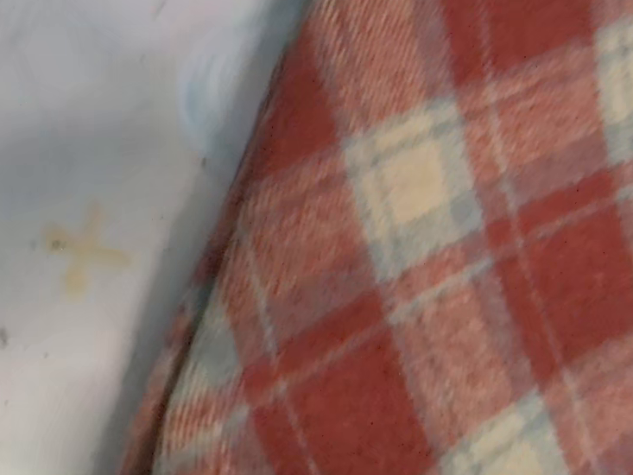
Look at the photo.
larger camera distance pixel column 252, row 116 or pixel column 569, row 111 = pixel column 569, row 111
pixel column 572, row 275 behind pixel column 373, row 129 (depth) (centimeters) = 3
distance camera to pixel column 427, row 350 (centimeters) = 19
distance camera to pixel column 152, row 375 (centimeters) = 16
direct distance pixel column 373, row 129–pixel column 572, row 275 (centimeters) = 8
